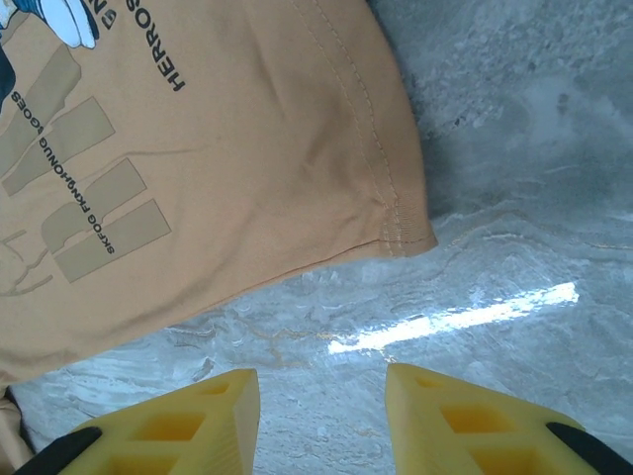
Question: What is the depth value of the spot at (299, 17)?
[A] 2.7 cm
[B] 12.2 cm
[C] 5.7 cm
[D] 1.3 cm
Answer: B

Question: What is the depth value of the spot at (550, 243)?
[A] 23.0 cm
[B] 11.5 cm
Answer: B

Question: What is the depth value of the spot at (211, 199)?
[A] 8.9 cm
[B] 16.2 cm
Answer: B

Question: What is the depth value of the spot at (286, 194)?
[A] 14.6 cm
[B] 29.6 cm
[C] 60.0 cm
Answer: A

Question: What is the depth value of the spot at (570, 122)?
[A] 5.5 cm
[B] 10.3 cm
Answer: B

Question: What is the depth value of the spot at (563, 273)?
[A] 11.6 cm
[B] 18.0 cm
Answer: A

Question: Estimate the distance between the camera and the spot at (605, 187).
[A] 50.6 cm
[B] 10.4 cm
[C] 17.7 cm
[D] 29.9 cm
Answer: B

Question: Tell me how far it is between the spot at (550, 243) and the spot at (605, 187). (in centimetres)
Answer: 2.1 cm

